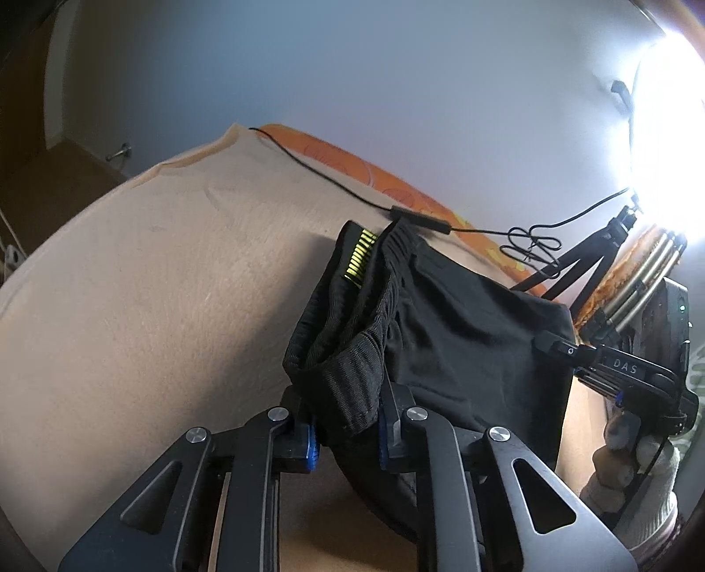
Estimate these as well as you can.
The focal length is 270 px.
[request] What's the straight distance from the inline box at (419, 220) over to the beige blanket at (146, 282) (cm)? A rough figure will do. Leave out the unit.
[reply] 26
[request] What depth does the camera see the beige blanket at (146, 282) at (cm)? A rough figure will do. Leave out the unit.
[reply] 13
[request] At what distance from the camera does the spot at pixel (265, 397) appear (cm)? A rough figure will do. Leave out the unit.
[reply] 12
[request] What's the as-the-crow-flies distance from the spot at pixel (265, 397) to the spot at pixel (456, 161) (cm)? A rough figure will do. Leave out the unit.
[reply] 38
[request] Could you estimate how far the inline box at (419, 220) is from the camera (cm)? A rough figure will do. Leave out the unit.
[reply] 28
